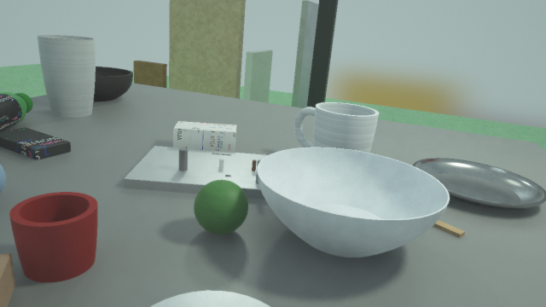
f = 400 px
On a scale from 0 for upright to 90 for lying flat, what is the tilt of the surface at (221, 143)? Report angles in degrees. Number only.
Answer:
0
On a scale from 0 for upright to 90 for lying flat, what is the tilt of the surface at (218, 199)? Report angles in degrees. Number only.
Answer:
41
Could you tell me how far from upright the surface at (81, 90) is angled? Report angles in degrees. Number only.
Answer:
6
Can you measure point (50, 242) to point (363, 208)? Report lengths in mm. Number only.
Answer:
251
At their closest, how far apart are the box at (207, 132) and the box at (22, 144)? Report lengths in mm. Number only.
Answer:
115
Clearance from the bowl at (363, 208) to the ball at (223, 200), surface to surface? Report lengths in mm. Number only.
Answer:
13
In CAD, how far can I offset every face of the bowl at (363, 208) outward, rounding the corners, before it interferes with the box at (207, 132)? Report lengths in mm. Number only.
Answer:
136
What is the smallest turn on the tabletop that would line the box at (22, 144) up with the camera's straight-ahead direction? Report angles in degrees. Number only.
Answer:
63
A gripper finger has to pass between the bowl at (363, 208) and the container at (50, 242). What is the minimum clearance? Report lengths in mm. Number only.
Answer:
111
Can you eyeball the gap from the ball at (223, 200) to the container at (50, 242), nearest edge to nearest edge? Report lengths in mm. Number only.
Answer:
69
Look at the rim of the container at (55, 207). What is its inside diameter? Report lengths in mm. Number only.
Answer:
39
